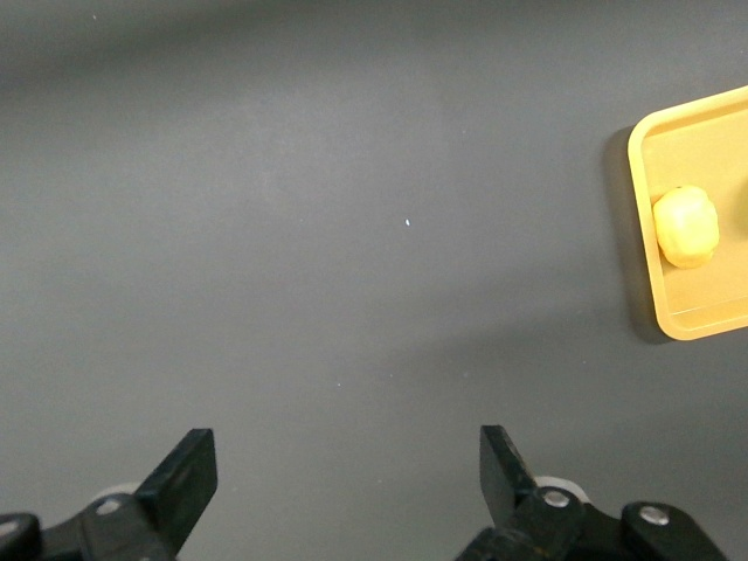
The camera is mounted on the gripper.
The estimated distance from the potato at (686,228) to the tray at (701,321) is 12.8 cm.
